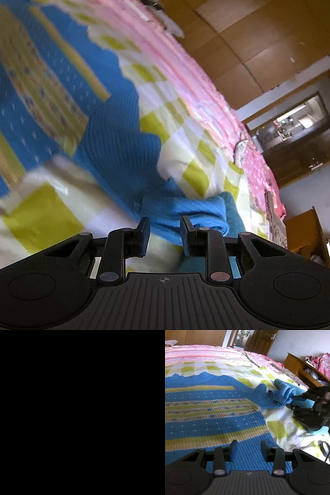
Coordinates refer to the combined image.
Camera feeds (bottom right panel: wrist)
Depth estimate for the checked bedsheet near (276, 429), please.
~0.251 metres.

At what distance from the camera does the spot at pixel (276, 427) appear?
~0.255 metres.

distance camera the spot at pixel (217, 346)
~1.740 metres.

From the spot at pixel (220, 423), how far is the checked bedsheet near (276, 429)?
~0.143 metres.

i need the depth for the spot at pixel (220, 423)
~0.193 metres.

